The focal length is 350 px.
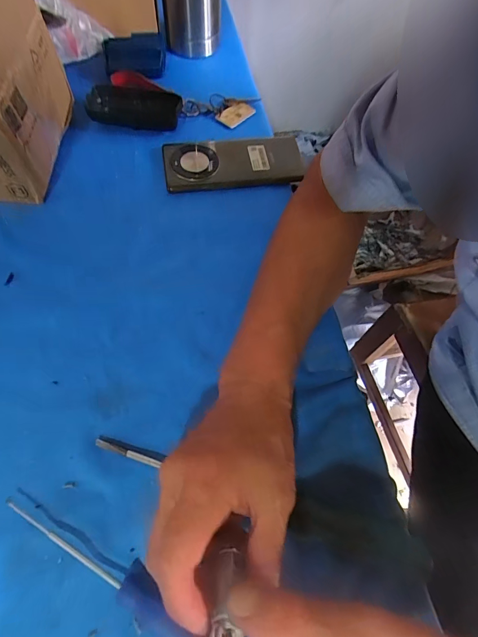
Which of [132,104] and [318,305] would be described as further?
[132,104]

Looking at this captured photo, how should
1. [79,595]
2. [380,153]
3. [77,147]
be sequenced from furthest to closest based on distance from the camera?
[77,147], [380,153], [79,595]

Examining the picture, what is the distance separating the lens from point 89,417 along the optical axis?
0.292m

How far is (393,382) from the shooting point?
946mm

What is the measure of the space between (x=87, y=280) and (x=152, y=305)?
2.89 inches

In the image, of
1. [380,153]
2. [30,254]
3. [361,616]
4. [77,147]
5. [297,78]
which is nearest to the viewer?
[361,616]

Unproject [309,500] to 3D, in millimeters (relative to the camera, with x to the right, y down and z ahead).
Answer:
(51, 134, 258)

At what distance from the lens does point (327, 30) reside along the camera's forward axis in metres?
0.878

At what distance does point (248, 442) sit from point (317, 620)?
90 millimetres

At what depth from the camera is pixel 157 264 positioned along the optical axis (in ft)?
1.170

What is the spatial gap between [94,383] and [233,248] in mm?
183

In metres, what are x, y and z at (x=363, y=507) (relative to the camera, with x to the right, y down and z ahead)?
(0.093, 0.140, 0.262)

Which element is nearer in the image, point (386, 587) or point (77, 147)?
point (386, 587)

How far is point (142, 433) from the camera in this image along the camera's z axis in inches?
11.27

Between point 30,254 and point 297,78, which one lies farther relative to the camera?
point 297,78

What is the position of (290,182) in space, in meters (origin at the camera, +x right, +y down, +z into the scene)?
(0.059, -0.156, 0.405)

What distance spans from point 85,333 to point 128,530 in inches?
6.63

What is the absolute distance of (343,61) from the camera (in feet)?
3.360

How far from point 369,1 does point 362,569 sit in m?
1.054

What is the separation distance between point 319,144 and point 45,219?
0.816 metres

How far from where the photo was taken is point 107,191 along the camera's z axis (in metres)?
0.397

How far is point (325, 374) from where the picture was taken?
12.57 inches

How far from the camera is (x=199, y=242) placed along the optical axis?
36.0 centimetres
